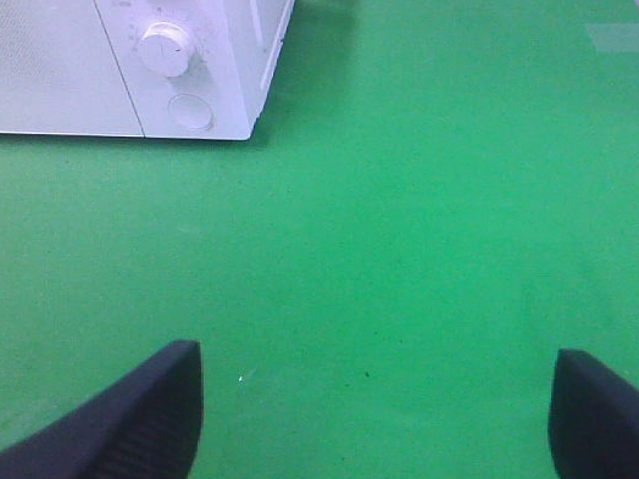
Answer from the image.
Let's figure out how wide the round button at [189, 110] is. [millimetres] 34 mm.
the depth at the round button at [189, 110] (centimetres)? 50.0 cm.
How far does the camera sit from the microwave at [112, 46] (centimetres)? 46.0 cm.
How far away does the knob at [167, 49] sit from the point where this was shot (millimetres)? 441 mm.
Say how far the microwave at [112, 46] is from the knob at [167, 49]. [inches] 2.0 in.
